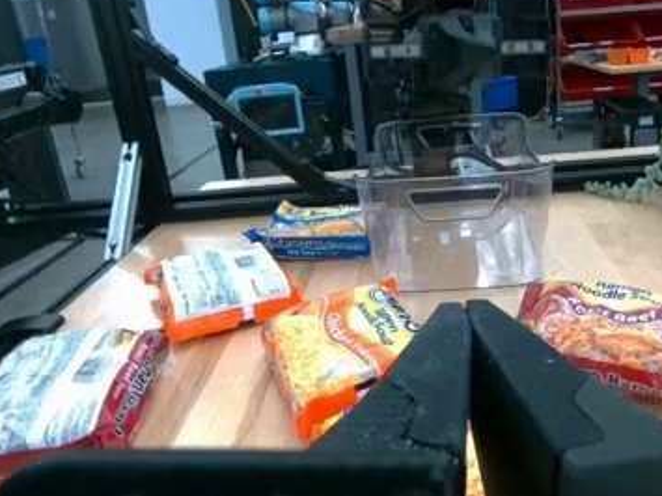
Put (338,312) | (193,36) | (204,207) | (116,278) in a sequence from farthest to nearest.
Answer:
1. (193,36)
2. (204,207)
3. (116,278)
4. (338,312)

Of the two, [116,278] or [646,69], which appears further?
[646,69]

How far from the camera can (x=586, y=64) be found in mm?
2957

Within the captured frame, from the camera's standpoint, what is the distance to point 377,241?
50.3cm

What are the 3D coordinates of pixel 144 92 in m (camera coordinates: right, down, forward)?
(-0.218, -0.186, 0.741)

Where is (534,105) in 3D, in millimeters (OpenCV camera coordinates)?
(1429, -1000, 4064)

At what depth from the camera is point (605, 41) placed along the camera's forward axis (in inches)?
143.40

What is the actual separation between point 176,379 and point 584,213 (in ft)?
1.470

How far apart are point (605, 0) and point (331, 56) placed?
2014 mm

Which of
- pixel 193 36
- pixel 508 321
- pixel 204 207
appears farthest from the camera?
pixel 193 36

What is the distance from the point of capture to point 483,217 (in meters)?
0.476

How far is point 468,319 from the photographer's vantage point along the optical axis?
0.095 m

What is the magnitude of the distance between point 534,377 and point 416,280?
17.36 inches

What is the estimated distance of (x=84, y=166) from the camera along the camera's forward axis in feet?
14.839

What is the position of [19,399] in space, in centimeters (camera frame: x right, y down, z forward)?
(-18.7, 9.2, 39.4)

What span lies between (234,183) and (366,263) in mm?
408

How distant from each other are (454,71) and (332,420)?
32.2cm

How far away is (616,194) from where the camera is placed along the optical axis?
66.3 centimetres

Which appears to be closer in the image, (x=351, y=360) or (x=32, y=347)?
(x=351, y=360)

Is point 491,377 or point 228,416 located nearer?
point 491,377

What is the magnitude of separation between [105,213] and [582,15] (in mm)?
3718

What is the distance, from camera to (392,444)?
5.9 cm

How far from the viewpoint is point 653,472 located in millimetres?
40
